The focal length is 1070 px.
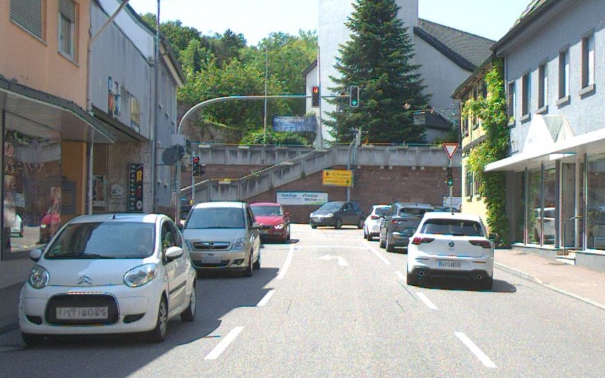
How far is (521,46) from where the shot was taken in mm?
34448

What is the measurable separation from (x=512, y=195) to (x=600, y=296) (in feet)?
55.9

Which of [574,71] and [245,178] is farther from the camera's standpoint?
[245,178]

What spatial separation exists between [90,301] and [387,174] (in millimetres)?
62797

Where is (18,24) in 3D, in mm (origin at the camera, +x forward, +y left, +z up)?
(20186, 5117, 2846)

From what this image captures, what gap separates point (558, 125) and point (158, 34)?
1612 cm

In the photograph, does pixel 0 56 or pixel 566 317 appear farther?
pixel 0 56

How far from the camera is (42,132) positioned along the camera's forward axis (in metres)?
23.2

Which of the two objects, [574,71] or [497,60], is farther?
[497,60]

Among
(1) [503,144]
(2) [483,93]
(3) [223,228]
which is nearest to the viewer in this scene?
(3) [223,228]

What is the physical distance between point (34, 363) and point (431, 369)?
161 inches

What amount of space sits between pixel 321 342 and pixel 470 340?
188 centimetres

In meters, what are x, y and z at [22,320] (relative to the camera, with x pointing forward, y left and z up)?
(14.83, 3.73, -1.69)

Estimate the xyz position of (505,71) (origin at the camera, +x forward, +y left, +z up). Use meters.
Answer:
(37.06, -7.08, 3.93)

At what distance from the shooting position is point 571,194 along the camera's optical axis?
3040 cm

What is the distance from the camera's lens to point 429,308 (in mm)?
16619

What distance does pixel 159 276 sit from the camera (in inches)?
513

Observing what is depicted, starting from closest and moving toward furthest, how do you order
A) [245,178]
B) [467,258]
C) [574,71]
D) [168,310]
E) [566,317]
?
1. [168,310]
2. [566,317]
3. [467,258]
4. [574,71]
5. [245,178]

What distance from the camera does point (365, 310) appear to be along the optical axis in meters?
15.8

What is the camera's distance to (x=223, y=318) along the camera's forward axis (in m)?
15.3

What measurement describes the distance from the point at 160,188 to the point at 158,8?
6.94m

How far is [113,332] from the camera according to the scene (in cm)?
1260

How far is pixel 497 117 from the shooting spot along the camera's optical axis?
120 ft
